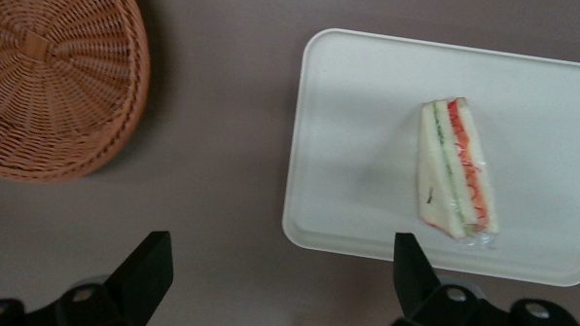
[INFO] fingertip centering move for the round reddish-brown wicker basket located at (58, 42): Left 0.269 metres; up 0.091 metres.
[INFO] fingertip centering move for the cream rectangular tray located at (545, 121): Right 0.270 metres; up 0.004 metres.
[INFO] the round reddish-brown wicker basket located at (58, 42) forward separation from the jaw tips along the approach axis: 0.272 metres.
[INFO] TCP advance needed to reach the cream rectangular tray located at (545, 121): 0.255 metres.
